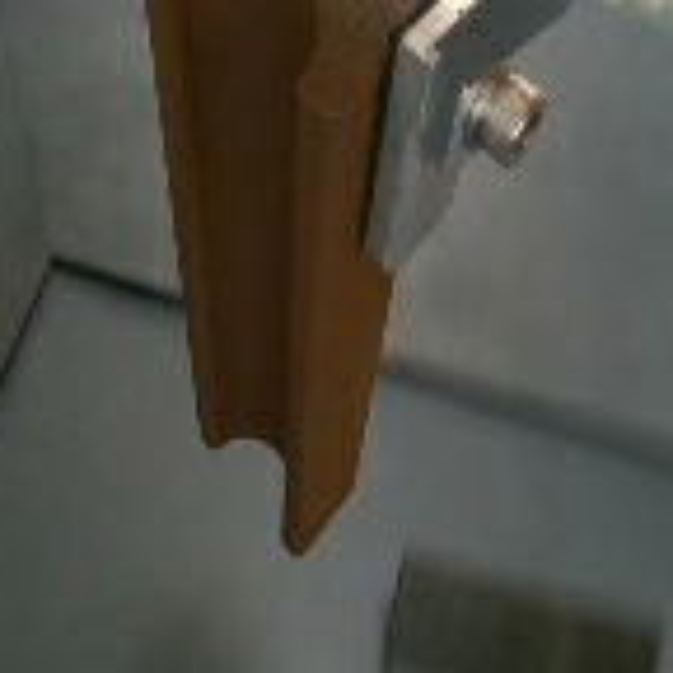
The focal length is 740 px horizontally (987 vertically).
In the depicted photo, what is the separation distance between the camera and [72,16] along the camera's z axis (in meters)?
0.419

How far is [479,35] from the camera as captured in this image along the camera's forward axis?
4.08 inches

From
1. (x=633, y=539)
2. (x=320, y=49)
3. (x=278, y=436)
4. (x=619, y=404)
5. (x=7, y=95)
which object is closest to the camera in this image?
(x=320, y=49)

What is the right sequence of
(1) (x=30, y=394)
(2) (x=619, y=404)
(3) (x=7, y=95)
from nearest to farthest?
1. (1) (x=30, y=394)
2. (3) (x=7, y=95)
3. (2) (x=619, y=404)

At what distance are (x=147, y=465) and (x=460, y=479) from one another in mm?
172

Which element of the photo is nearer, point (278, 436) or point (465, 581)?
point (278, 436)

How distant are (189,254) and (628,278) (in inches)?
14.20

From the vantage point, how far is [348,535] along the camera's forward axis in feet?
1.237

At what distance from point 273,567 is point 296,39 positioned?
25.8 centimetres

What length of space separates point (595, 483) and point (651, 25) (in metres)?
0.218

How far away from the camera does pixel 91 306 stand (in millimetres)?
414

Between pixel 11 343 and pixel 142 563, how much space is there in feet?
0.383

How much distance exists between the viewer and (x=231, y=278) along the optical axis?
188 mm

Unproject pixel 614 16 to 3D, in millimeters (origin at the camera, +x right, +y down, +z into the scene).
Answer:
(174, -152, 472)

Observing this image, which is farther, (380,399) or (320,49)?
(380,399)

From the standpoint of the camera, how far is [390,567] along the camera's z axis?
374 mm

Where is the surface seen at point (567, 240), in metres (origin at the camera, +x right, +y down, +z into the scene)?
(0.140, -0.045, 0.462)

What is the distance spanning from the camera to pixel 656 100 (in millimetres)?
474

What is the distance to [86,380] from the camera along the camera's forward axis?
15.11 inches

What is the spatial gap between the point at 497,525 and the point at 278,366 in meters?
0.231

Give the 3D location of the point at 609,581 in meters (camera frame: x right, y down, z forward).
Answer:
(0.142, 0.096, 0.408)

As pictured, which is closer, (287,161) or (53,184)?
(287,161)

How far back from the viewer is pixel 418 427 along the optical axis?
43.3 centimetres
